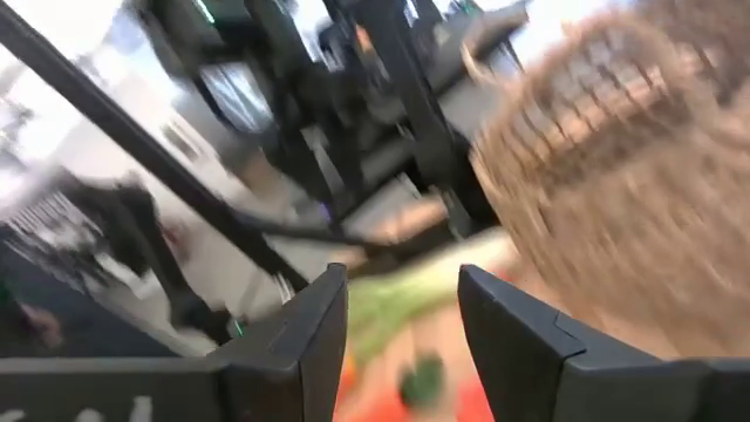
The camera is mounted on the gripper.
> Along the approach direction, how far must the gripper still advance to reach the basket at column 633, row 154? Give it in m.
0.136 m.
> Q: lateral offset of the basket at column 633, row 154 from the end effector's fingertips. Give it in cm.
15.2 cm to the right.
